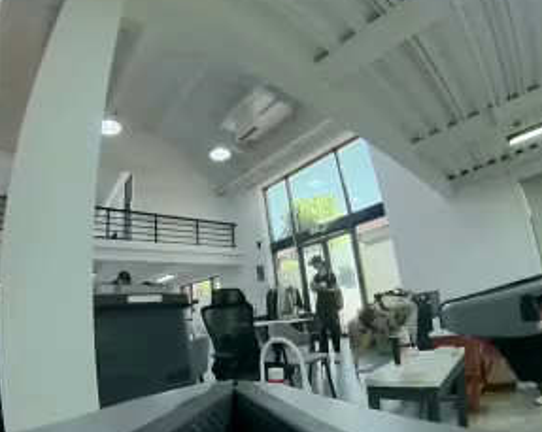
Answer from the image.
**Question:** What is the depth value of the black office chair @ column 229, row 327 in metres? Reply in plain English.
**Answer:** 2.26 meters from the camera.

**Question:** At which pixel can you see a person, and how far away, in metres?
**Answer:** column 327, row 299, 3.94 meters

